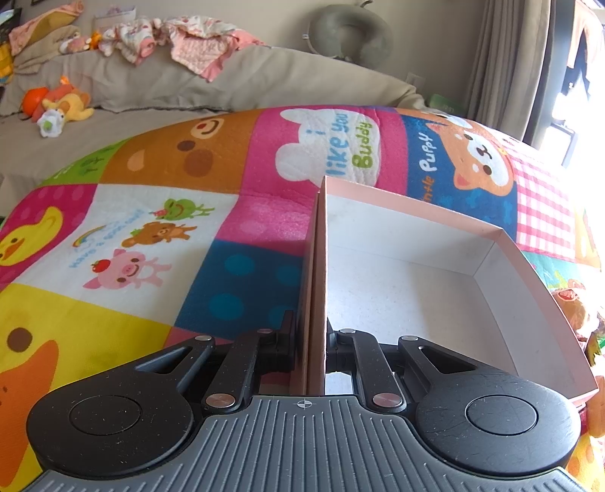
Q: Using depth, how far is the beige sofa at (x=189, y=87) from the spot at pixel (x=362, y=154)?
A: 83.6 cm
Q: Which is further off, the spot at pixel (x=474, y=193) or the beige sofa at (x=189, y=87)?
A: The beige sofa at (x=189, y=87)
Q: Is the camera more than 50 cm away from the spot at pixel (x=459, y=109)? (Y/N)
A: Y
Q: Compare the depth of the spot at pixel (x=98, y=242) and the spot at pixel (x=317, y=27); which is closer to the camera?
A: The spot at pixel (x=98, y=242)
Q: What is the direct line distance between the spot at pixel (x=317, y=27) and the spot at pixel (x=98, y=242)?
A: 104.5 cm
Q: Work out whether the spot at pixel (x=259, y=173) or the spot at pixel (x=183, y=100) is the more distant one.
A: The spot at pixel (x=183, y=100)
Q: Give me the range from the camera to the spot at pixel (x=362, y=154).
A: 32.9 cm
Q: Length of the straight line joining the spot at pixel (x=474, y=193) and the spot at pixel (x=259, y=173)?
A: 28.8 cm
